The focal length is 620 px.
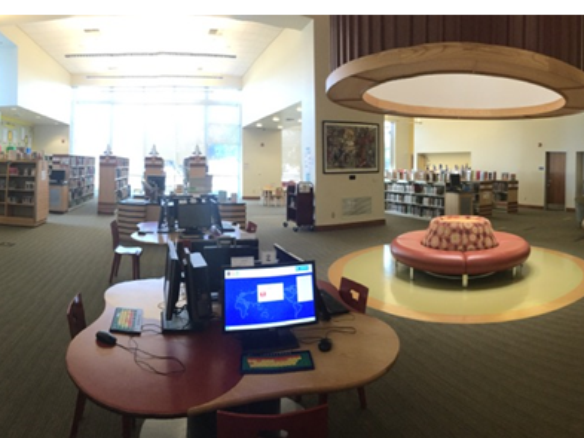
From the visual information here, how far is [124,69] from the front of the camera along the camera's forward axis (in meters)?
17.3

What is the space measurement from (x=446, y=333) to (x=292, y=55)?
31.1ft

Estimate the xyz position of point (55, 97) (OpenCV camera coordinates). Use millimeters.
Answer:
(-6568, -3413, 16206)

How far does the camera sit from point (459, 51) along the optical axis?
3.77 m

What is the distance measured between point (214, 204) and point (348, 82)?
7.26ft

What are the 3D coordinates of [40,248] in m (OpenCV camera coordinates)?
(-3.59, 0.43, 8.28)

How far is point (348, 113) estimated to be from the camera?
12055 mm

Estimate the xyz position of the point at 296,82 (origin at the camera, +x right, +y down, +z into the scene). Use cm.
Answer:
(-2, -281, 1310)

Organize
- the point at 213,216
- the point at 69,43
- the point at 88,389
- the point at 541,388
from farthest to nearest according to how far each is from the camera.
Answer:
the point at 69,43
the point at 213,216
the point at 541,388
the point at 88,389

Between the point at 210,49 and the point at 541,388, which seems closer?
the point at 541,388

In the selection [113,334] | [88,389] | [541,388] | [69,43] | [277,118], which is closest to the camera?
[88,389]

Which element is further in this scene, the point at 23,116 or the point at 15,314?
the point at 23,116

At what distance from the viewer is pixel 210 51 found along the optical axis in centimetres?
1563

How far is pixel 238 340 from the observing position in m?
2.61

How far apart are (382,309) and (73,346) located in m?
3.81

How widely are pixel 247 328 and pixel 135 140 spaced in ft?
63.5

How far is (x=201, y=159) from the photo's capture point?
1449 cm

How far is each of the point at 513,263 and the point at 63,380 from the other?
19.0 feet

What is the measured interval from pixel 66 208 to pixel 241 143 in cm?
837

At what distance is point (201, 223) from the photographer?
20.0 ft

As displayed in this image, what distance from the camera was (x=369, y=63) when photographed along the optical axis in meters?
3.98

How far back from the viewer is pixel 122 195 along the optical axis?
18.3 meters

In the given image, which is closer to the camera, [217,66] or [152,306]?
[152,306]
